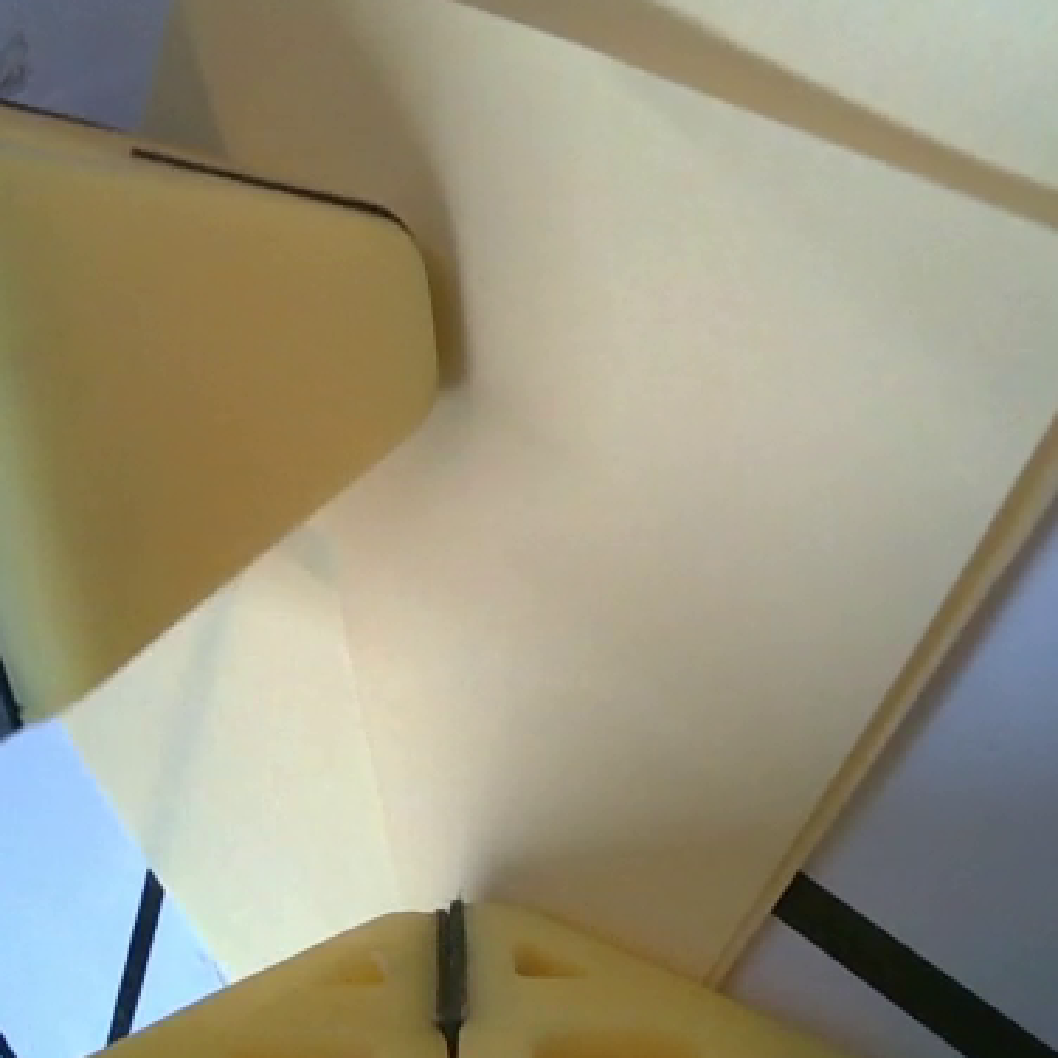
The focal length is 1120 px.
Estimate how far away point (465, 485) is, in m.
0.093
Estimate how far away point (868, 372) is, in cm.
7.0
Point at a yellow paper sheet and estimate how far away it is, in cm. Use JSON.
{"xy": [775, 327], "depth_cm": 7.4}
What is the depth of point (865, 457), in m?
0.071
